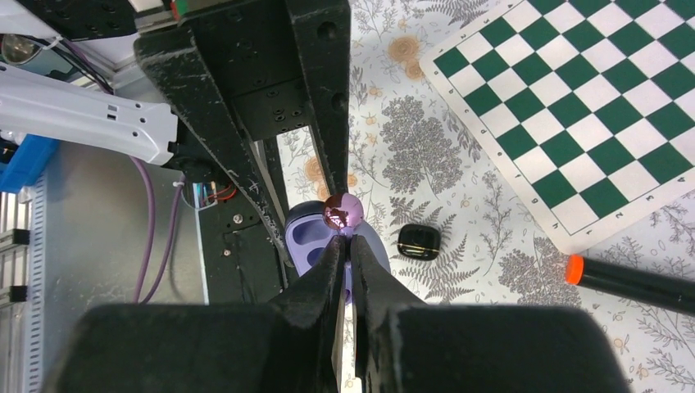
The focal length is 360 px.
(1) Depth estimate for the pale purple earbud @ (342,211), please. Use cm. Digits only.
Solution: 15.5
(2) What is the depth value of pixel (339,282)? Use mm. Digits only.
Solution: 93
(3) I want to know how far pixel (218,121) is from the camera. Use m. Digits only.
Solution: 0.145
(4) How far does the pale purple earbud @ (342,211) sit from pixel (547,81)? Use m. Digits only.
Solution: 0.429
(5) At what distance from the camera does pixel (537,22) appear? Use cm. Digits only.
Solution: 47.8
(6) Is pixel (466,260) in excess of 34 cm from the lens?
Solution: Yes.
